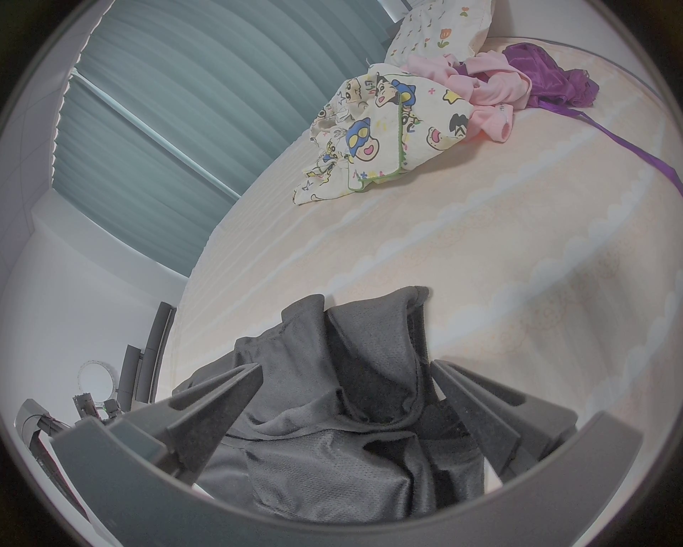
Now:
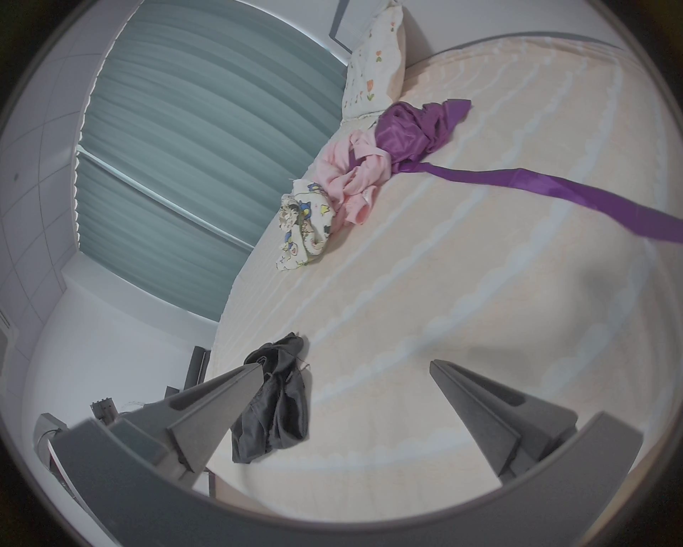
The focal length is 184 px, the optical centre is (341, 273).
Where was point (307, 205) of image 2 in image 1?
[409, 88]
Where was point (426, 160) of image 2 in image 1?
[577, 109]
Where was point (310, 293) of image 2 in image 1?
[399, 231]
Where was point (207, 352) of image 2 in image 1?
[173, 309]
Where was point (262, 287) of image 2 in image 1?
[258, 233]
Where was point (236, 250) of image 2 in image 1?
[223, 199]
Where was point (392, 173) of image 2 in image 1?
[528, 105]
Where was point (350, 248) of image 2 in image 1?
[495, 167]
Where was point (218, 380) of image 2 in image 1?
on the gripper
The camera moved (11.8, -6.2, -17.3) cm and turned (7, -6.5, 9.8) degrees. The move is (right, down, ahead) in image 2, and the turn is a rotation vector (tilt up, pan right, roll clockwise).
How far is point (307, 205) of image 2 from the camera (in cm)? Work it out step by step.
Match in image 1: (409, 88)
Lens distortion: too large to triangulate
Depth by eye ≈ 32.6 cm
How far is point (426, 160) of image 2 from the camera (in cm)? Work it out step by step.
Match in image 1: (577, 109)
Lens distortion: too large to triangulate
Depth by eye ≈ 23.0 cm
